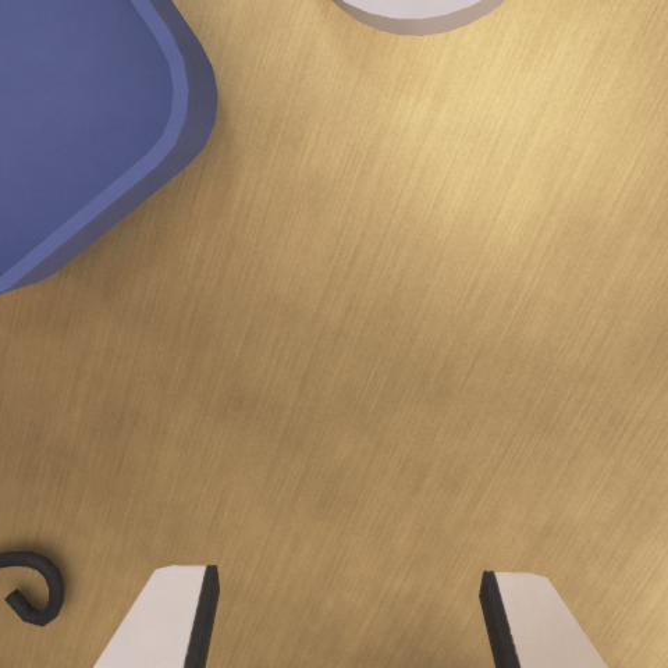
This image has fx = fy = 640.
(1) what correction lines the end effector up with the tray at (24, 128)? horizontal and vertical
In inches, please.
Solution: About 3.3 in to the left and 2.0 in up.
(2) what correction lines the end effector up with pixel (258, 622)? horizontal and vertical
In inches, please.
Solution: About 1.0 in to the left and 3.5 in down.
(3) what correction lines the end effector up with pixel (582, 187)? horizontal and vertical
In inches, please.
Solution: About 2.1 in to the right and 1.7 in up.
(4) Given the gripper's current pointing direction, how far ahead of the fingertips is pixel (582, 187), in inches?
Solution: 3.0 in ahead.
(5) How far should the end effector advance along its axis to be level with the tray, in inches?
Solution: About 3.9 in, forward only.
